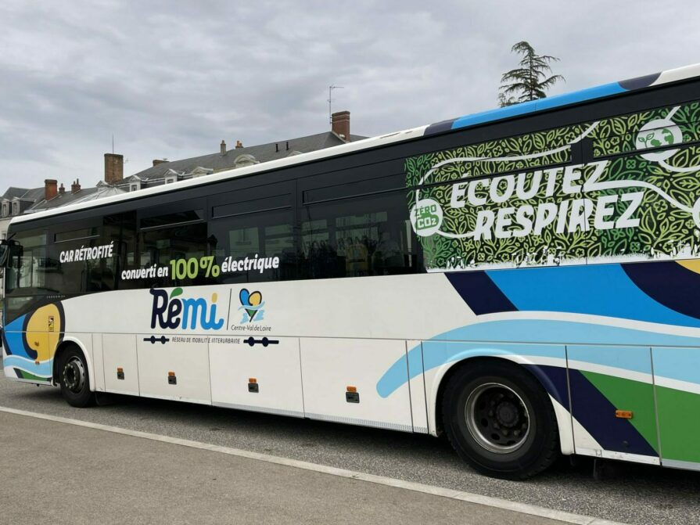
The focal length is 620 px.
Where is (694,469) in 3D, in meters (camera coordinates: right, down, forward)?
(2.45, 1.47, 4.44)

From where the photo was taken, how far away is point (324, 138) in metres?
48.6

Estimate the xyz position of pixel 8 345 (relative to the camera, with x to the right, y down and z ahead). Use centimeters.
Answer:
(-597, 145, 1091)

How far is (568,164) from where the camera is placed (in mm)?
5116

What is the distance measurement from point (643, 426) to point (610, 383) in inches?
14.9

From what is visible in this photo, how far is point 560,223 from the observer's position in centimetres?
512

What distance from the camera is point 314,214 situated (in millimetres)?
6770

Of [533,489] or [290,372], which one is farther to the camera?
[290,372]

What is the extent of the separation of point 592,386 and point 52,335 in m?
8.56

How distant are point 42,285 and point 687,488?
9.56m

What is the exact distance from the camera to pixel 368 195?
20.7ft

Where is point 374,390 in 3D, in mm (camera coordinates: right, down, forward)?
(244, 1291, 6281)

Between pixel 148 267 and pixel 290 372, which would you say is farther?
pixel 148 267

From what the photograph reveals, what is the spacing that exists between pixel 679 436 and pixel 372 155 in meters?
3.67

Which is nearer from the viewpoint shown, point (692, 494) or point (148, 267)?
point (692, 494)

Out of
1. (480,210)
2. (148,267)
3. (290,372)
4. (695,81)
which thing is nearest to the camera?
(695,81)

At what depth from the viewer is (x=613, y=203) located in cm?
488

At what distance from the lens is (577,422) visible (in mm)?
4975

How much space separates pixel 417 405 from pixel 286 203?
268 cm

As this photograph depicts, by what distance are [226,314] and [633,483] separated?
475cm

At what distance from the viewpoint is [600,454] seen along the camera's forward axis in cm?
488

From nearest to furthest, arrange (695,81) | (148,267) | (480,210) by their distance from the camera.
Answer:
(695,81) → (480,210) → (148,267)

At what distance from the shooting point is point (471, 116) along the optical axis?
18.9 feet
